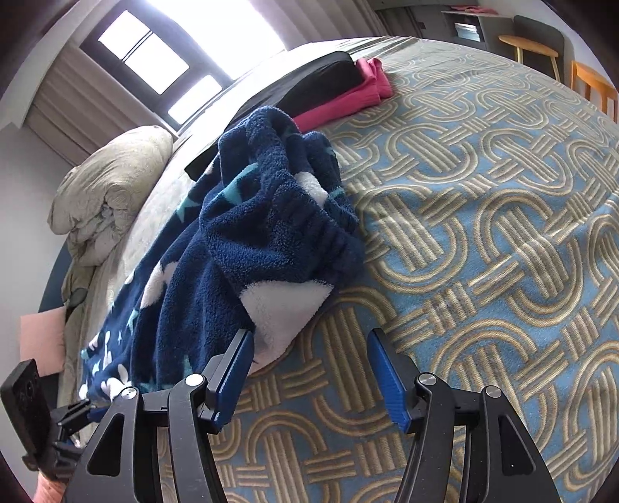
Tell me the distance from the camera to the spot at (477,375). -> Around 0.095 m.
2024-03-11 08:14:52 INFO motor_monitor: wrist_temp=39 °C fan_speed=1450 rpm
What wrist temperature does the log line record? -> 39 °C
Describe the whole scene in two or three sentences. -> A gripper with two dark fingers and blue pads is held over a bed with a patterned cover. A fluffy navy fabric item with white and teal shapes lies crumpled in front of it, with folded black and pink cloth behind. A bright window, a bunched-up pale comforter and some chairs are in the background.
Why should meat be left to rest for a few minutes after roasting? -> Resting helps the meat hold on to its juices when it is sliced.
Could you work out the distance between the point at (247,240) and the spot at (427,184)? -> Around 0.138 m.
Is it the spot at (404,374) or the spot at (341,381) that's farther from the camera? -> The spot at (341,381).
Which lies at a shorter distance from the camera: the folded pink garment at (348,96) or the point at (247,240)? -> The point at (247,240).
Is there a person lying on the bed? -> No, nobody is lying on the bed.
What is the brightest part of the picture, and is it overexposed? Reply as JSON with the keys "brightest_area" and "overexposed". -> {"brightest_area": "window", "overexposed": true}
